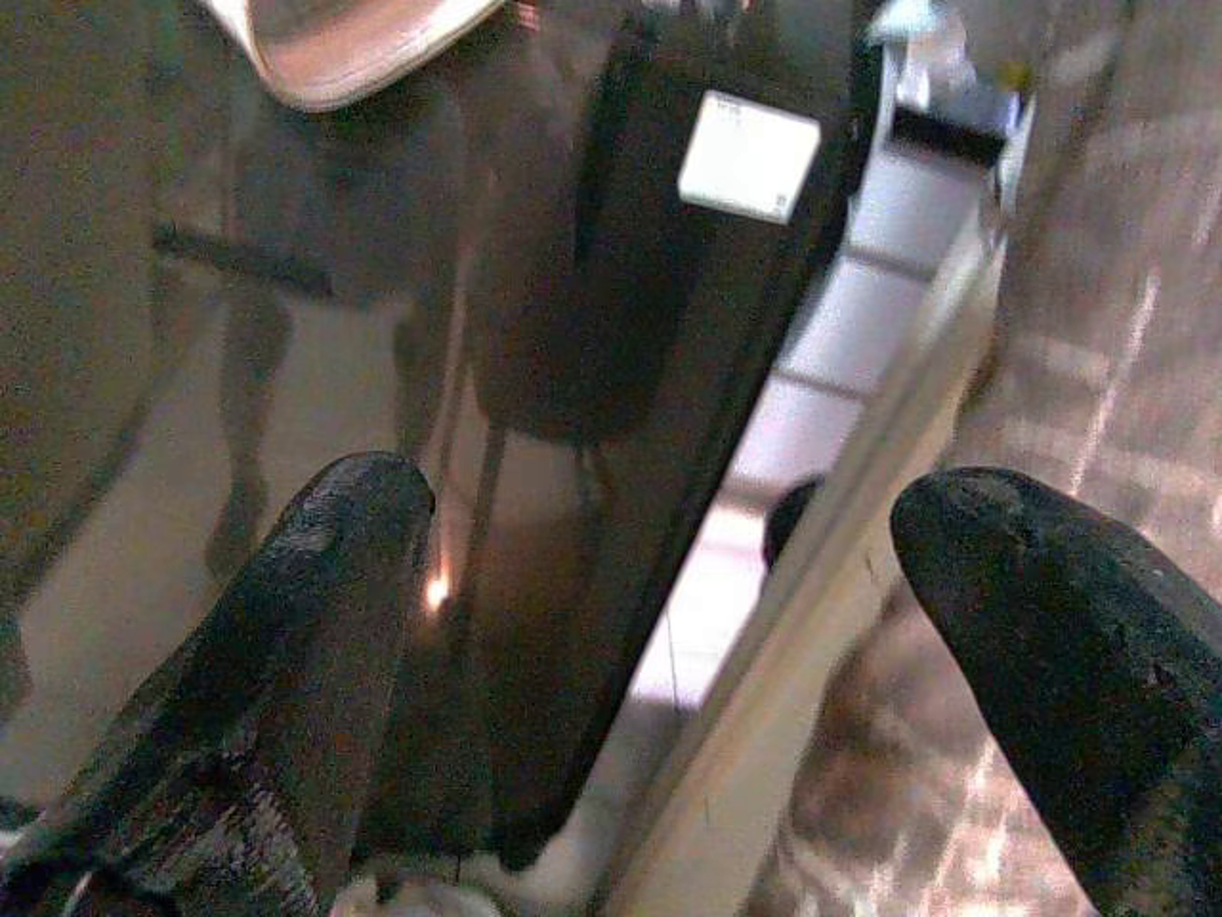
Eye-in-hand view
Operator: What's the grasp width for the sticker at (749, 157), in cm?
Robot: 5.5
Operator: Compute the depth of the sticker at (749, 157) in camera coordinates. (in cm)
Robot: 34.3
